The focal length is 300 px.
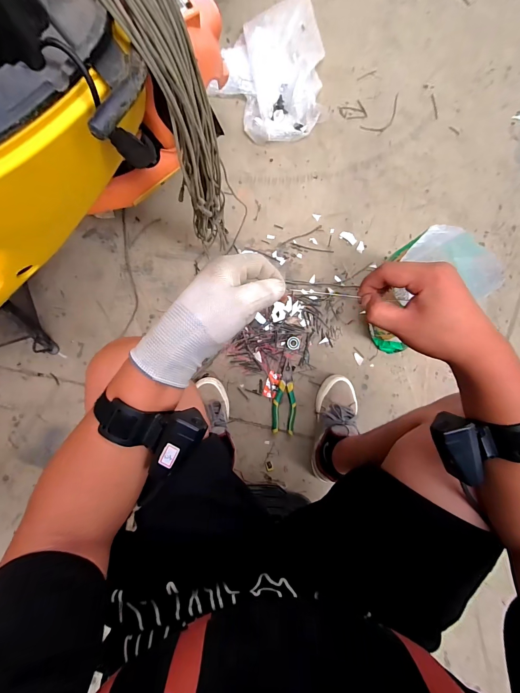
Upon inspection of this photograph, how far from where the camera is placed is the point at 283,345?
2.675 ft

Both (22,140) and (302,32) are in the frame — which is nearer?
(22,140)

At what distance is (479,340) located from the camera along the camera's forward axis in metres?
0.263

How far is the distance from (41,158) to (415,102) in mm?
1137

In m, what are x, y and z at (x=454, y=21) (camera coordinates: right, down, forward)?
(0.660, -1.101, 1.007)

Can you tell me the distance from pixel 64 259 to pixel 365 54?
1.142 m

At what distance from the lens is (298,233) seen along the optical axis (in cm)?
86.6

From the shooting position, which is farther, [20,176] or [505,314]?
[505,314]

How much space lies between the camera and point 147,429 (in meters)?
0.280

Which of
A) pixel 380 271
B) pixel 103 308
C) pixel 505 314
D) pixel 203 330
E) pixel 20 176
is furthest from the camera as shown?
pixel 505 314

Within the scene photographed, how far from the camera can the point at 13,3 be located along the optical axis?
0.942ft

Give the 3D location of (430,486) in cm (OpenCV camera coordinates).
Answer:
(20.4, 16.7, 35.5)

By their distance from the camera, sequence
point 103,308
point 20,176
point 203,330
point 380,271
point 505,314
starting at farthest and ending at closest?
point 505,314
point 103,308
point 20,176
point 380,271
point 203,330

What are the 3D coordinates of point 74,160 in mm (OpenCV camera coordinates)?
(-226, -227, 362)

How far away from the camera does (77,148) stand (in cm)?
34.4

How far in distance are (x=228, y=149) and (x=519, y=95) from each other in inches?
39.76

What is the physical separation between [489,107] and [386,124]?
38.1cm

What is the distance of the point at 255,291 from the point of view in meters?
0.269

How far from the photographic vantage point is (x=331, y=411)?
727mm

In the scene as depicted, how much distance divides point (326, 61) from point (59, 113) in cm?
103.5

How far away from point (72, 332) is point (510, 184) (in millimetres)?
1385

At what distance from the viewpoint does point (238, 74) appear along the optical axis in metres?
0.879
